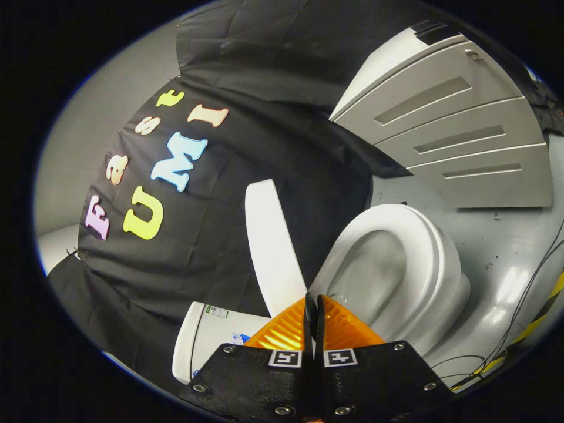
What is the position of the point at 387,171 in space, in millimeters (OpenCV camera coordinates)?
(641, -293, 1043)

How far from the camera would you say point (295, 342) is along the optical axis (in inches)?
3.15

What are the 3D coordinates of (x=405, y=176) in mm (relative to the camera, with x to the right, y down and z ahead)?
(695, -243, 929)

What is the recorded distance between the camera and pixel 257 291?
995 millimetres

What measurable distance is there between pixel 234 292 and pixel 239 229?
41.1cm

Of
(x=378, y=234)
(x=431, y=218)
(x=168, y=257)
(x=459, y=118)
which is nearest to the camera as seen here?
(x=459, y=118)

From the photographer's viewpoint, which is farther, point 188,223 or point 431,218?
point 188,223

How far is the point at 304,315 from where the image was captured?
108 millimetres

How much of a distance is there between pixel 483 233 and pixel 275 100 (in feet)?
4.025

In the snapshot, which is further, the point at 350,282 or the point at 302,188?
the point at 302,188

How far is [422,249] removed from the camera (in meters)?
0.228

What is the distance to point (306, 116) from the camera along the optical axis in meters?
1.062

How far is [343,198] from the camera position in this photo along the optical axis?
1.151 meters

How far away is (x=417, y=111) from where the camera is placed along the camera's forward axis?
23.5cm

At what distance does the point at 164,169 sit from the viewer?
994mm

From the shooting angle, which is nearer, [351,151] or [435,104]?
[435,104]

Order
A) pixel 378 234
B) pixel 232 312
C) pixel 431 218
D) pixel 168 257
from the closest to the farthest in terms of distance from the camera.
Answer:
pixel 378 234 < pixel 232 312 < pixel 431 218 < pixel 168 257

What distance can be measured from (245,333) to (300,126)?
1202mm

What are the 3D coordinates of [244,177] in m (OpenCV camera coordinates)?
(-0.215, -0.220, 1.061)

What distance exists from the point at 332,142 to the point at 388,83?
955mm

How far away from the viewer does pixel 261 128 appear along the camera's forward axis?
3.614 ft

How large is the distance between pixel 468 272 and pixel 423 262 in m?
0.429

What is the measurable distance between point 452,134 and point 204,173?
3.643ft
